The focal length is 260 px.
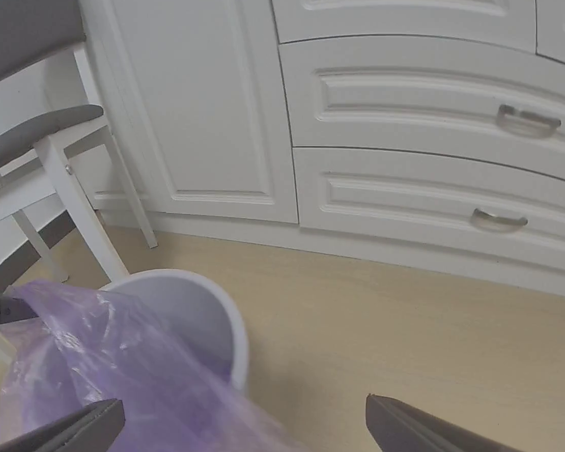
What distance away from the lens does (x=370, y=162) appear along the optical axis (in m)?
0.47

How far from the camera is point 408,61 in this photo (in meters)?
0.36

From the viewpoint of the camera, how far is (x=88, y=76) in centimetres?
47.2

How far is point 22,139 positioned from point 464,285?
0.78 metres

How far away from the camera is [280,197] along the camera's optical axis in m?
0.58

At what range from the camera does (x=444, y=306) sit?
1.580ft

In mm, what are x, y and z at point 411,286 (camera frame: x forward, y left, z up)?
(534, -278, -119)

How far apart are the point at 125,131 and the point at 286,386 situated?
2.282 ft

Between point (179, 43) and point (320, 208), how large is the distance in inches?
17.01

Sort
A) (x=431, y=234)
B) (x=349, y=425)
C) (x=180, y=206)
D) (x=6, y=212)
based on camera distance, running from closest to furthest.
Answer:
1. (x=6, y=212)
2. (x=349, y=425)
3. (x=431, y=234)
4. (x=180, y=206)

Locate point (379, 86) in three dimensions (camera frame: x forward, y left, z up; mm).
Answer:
(397, -156, 220)

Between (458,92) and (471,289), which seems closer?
(458,92)

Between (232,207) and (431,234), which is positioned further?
(232,207)

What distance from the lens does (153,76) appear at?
496 millimetres

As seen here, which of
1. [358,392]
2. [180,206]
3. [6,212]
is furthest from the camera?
[180,206]

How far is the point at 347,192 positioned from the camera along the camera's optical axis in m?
0.52

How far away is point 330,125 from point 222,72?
0.719 ft

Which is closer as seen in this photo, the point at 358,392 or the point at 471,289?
the point at 358,392

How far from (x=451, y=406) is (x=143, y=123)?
83.3 centimetres

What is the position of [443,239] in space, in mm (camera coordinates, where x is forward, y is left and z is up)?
(499, -322, -18)

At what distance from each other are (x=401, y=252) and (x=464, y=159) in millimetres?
235

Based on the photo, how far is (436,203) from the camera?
0.47 meters

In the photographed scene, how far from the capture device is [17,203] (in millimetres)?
242
